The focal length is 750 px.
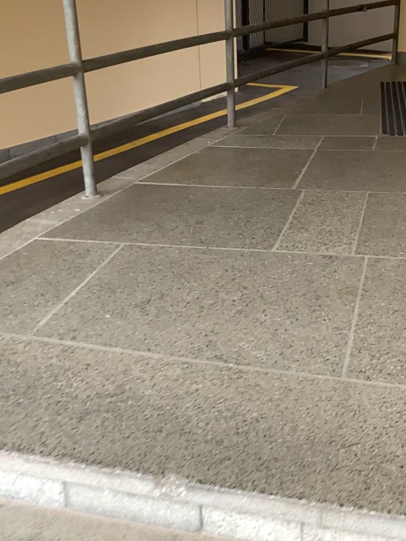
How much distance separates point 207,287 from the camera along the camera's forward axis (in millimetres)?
2045

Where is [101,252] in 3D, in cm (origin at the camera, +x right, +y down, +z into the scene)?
(-31, -6, 233)

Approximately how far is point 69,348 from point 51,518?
1.47 ft

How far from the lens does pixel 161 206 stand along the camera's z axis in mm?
2743

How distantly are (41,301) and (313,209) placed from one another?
107 centimetres

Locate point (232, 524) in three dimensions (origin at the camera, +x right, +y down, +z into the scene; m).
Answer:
(0.05, 0.45, 1.33)

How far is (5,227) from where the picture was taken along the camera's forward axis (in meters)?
2.52

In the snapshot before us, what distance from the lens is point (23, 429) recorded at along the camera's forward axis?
1.46 meters

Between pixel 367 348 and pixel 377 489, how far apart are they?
0.49 m

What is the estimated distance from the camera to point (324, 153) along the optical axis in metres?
3.37

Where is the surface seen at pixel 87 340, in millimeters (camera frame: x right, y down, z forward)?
(-273, 166, 1794)

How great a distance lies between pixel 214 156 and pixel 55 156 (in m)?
0.90

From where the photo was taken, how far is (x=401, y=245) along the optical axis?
228cm

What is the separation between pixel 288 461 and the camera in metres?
1.31

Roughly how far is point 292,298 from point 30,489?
830 mm

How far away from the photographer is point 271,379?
62.2 inches

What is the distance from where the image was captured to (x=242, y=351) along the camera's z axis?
1.70m
